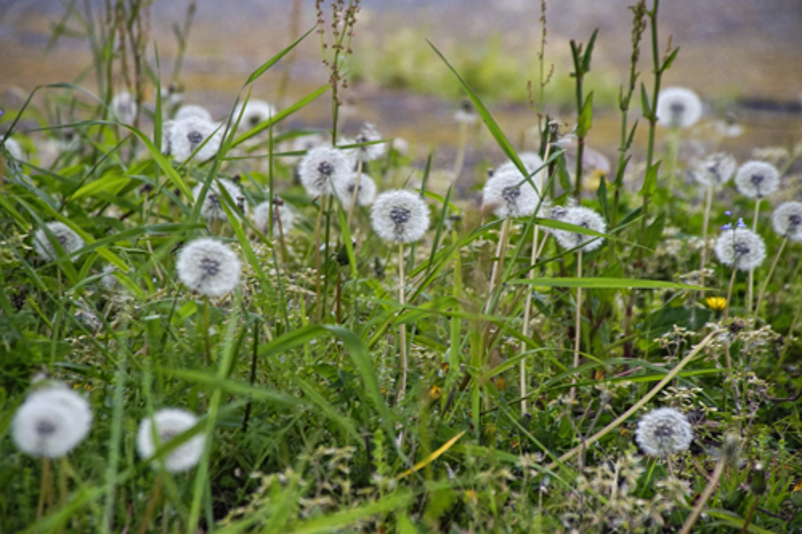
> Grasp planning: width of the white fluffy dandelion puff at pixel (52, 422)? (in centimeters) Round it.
4
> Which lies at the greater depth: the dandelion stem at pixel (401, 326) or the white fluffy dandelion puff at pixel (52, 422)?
dandelion stem
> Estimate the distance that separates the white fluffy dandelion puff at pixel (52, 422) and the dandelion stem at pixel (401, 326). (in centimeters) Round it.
26
